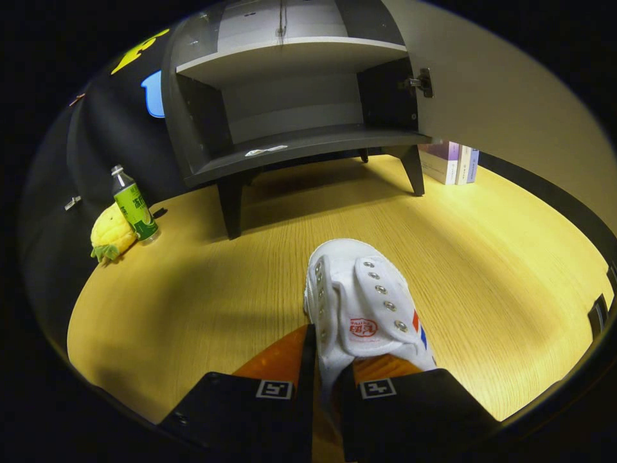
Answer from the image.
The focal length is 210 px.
Question: What depth would a depth sensor at the camera report for the shoe cabinet at (297, 103)?
1: 9 inches 2: 5 inches 3: 16 inches 4: 29 inches
Answer: 3: 16 inches

Question: Find the distance between the shoe cabinet at (297, 103) and the spot at pixel (349, 227).
1: 27 inches 2: 15 inches
Answer: 2: 15 inches

Question: Checking: how far is the white shoe at (358, 301) from my camera right now?
1: 9 inches 2: 5 inches
Answer: 2: 5 inches

Question: Camera-to-wooden table at (490, 257) range?
1: 7 inches 2: 5 inches
Answer: 1: 7 inches

